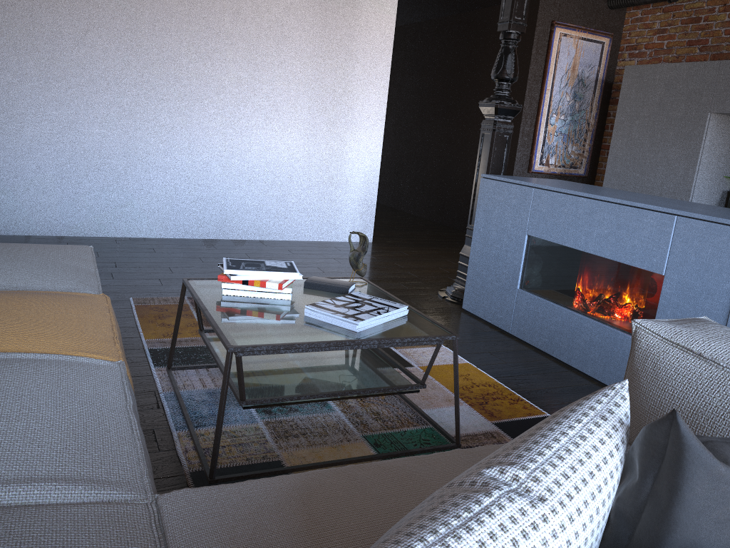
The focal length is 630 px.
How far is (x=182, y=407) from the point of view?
218 centimetres

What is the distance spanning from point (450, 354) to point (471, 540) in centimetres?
254

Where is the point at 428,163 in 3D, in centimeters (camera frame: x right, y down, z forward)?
(79, -143, 792)

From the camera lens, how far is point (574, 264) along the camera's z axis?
121 inches

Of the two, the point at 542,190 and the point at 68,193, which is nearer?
the point at 542,190

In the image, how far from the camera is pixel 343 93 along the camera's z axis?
17.9ft

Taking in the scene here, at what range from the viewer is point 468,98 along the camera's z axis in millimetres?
7112

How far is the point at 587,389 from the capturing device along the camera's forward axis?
2834 millimetres

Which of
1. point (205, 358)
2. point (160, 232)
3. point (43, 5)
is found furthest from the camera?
point (160, 232)

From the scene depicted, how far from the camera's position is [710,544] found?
2.14 feet

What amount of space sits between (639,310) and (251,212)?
3.49 m

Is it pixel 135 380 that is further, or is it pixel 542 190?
pixel 542 190

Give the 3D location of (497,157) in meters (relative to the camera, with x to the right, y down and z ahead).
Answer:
(0.83, -0.76, 3.96)

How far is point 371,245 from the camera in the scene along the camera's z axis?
579cm

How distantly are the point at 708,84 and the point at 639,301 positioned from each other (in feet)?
10.1

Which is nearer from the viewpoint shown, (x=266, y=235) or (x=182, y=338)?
(x=182, y=338)

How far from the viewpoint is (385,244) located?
5899 mm

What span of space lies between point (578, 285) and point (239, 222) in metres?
3.16

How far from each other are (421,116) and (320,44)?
2.99 m

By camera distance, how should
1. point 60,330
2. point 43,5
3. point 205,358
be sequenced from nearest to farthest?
point 60,330 < point 205,358 < point 43,5

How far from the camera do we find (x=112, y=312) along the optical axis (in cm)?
210

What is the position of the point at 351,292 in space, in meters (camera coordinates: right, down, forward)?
(-0.05, 0.05, 2.31)

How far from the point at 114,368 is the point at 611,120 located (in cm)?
630
